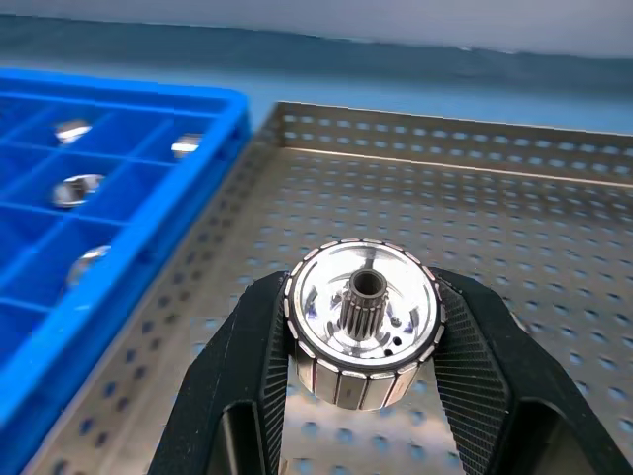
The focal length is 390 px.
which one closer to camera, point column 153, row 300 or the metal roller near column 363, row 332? The metal roller near column 363, row 332.
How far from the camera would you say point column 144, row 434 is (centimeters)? Around 18.1 cm.
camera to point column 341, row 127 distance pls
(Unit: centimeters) Around 33.0 cm.
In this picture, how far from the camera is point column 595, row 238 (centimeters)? Around 27.9 cm.
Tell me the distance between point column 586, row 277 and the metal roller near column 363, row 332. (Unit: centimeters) Around 24.5 cm.
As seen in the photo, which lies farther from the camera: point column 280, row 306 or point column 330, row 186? Point column 330, row 186.
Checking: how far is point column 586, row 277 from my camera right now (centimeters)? Around 25.5 cm.
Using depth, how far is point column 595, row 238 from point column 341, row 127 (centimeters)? Around 20.9 cm.
